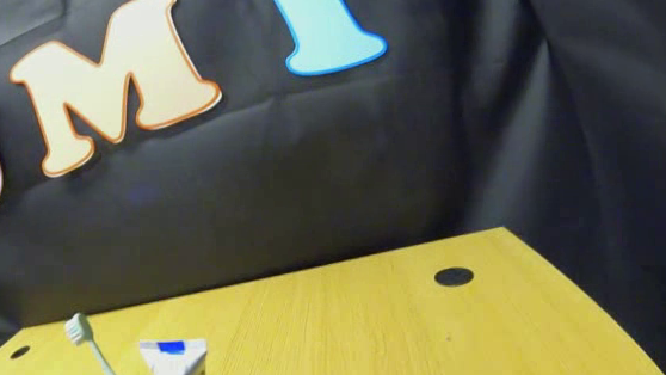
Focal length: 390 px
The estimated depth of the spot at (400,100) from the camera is 610 millimeters.
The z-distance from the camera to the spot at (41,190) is 558 millimeters.
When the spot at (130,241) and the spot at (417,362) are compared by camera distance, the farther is the spot at (130,241).
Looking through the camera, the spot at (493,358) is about 300 millimeters away.
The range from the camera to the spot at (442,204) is 648 millimeters.
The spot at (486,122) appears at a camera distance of 636 millimeters.
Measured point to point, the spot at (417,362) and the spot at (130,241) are 523 millimeters apart.
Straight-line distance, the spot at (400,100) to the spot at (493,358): 453 millimeters.
